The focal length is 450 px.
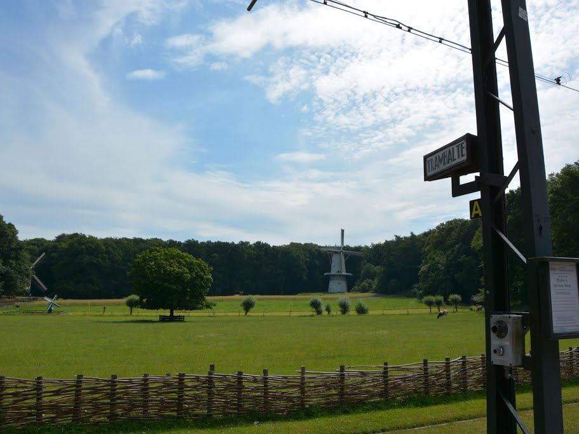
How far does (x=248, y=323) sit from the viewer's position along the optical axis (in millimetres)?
46106

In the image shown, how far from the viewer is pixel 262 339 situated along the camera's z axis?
31.1 metres

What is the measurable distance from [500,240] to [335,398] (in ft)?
29.3

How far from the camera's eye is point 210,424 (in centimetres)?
1098

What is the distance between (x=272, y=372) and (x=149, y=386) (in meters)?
7.75

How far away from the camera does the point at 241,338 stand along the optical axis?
3212 cm

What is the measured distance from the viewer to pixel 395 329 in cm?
3796

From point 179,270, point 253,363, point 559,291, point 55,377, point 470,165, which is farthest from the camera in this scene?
point 179,270

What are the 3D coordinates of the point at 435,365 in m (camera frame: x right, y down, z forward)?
(4.53, 4.59, 13.98)

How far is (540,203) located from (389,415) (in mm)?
8840

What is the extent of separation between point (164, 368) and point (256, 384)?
6.76 metres

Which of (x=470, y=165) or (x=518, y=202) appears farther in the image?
(x=518, y=202)

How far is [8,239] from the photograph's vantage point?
80218 millimetres

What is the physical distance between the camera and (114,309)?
73542mm

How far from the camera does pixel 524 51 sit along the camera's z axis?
4320 millimetres

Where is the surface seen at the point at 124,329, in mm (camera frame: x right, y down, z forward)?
(-14192, 9677, 39432)

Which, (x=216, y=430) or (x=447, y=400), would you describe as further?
(x=447, y=400)

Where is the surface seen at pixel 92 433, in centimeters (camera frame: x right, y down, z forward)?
(-447, 492, 1043)

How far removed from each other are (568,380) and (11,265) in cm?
8546

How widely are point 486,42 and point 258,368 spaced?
16975 mm

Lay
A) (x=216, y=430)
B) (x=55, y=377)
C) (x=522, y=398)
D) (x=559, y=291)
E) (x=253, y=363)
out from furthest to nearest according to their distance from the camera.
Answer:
(x=253, y=363), (x=55, y=377), (x=522, y=398), (x=216, y=430), (x=559, y=291)

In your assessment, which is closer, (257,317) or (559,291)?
(559,291)

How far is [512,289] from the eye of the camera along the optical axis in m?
58.2
